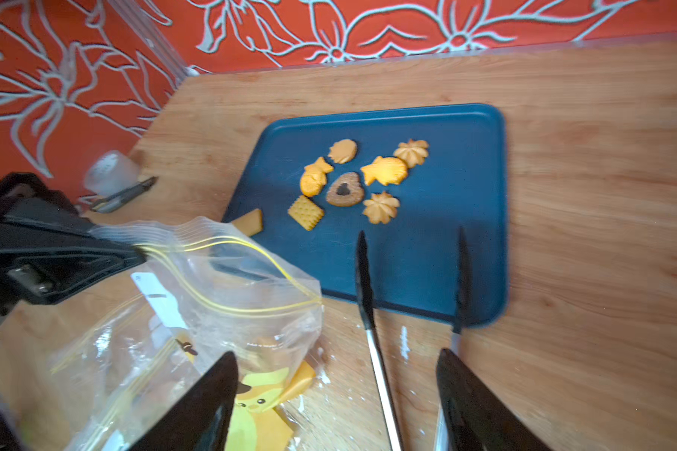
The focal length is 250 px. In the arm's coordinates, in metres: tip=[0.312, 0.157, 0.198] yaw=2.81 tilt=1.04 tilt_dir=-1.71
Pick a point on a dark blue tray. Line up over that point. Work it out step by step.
Dark blue tray: pixel (453, 191)
Going straight down, the gripper lands at: (398, 376)
Gap right in the image ≈ 0.087 m
Gap up in the image ≈ 0.180 m
Image right, in the arm's axes = (cos(yaw), sin(yaw)) = (cos(2.81), sin(2.81)) = (-0.946, 0.326)
Image up, in the arm's axes = (-sin(yaw), cos(yaw)) = (-0.326, -0.946)
Move = gap right × image right + gap up × image up = 0.087 × (-0.946, 0.326) + 0.180 × (-0.326, -0.946) = (-0.141, -0.142) m
Target = tip + move = (0.312, 0.157) + (-0.141, -0.142) = (0.171, 0.015) m
Distance to move = √((-0.141)² + (-0.142)²) = 0.200 m
Already lined up (within 0.02 m)? 0.200 ≥ 0.02, so no
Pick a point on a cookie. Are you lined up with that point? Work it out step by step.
Cookie: pixel (345, 194)
Going straight down, the gripper lands at: (398, 376)
Gap right in the image ≈ -0.046 m
Gap up in the image ≈ 0.199 m
Image right, in the arm's axes = (cos(yaw), sin(yaw)) = (cos(2.81), sin(2.81)) = (-0.946, 0.326)
Image up, in the arm's axes = (-sin(yaw), cos(yaw)) = (-0.326, -0.946)
Move = gap right × image right + gap up × image up = -0.046 × (-0.946, 0.326) + 0.199 × (-0.326, -0.946) = (-0.021, -0.203) m
Target = tip + move = (0.312, 0.157) + (-0.021, -0.203) = (0.291, -0.046) m
Distance to move = √((-0.021)² + (-0.203)²) = 0.204 m
Lined up (within 0.02 m)? 0.204 ≥ 0.02, so no
